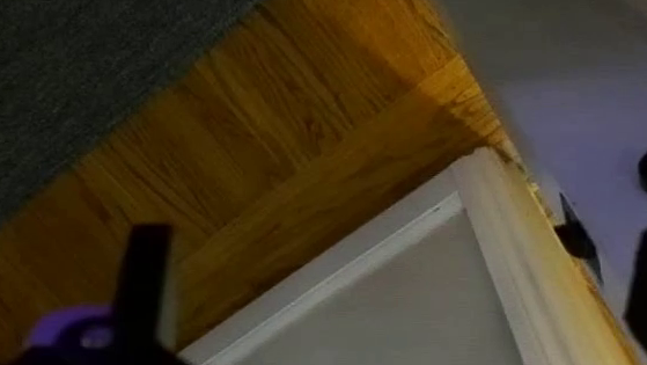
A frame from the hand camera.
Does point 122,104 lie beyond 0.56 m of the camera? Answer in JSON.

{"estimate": true}

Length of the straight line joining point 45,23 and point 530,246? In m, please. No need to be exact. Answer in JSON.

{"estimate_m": 0.8}

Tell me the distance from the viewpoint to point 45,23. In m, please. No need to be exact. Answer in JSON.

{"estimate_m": 1.3}

